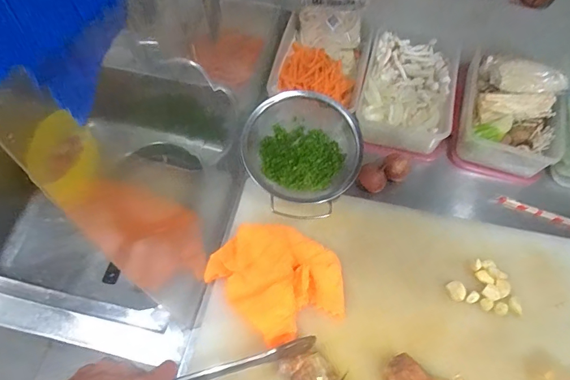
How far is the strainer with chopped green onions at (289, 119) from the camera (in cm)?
68.8
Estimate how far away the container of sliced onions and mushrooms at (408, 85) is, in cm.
79.1
